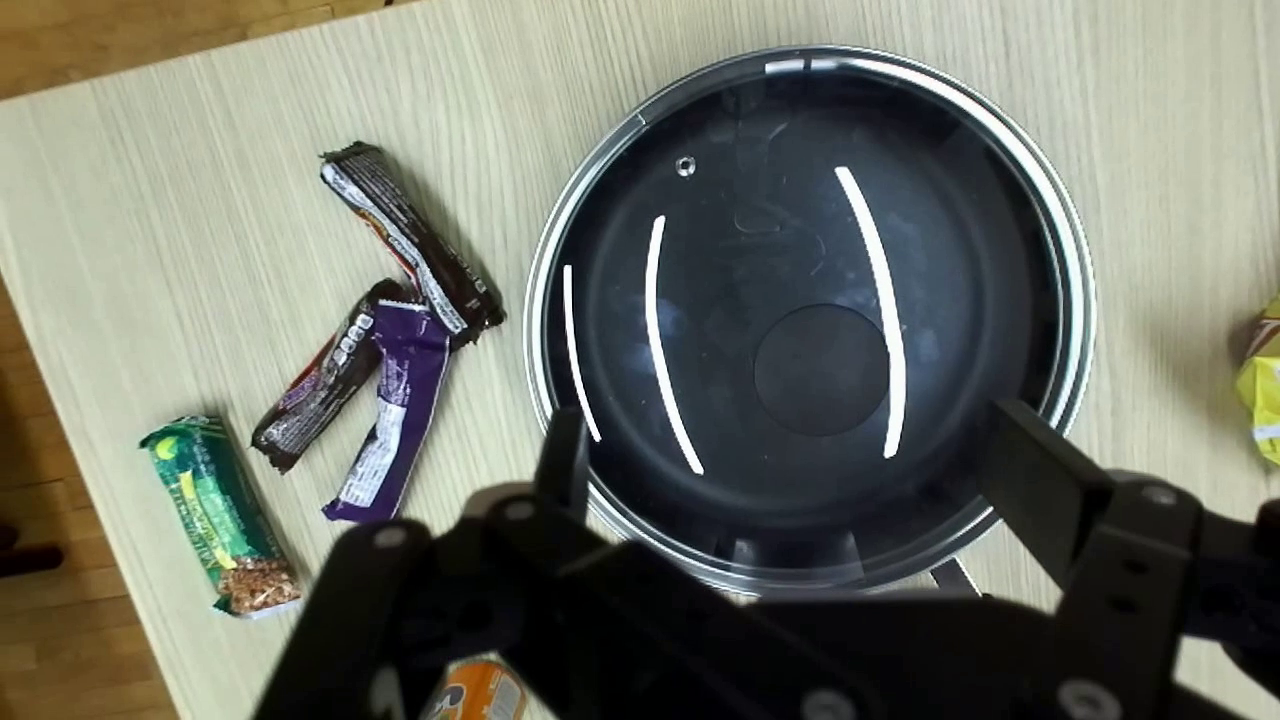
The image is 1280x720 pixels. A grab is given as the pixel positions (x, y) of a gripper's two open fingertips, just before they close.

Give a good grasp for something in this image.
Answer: [[175, 526], [286, 500]]

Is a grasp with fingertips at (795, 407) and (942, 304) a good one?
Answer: No

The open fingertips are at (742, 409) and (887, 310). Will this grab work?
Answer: Yes

